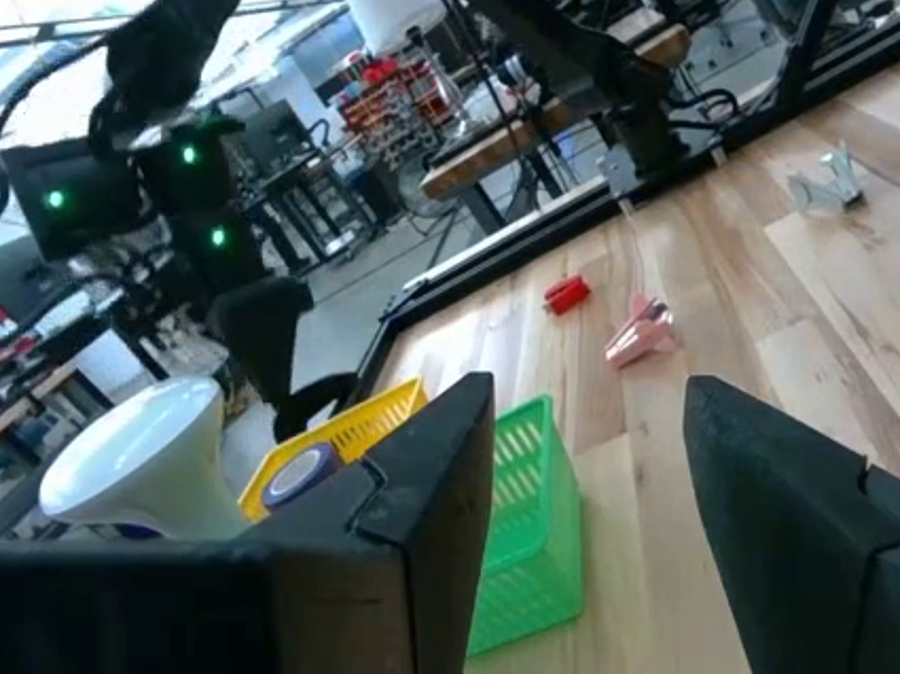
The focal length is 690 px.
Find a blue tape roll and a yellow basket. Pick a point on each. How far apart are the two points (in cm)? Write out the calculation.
Blue tape roll: at (314, 463), depth ≈ 51.3 cm
Yellow basket: at (361, 427), depth ≈ 53.3 cm
Difference across the image ≈ 3.8 cm
Depth difference = 53.3 − 51.3 = 2.0 cm
Total distance = √(difference across the image² + depth difference²) = √(3.8² + 2.0²) = 4.3 cm
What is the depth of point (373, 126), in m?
4.276
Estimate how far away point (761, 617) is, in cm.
8.1
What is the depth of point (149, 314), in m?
0.472
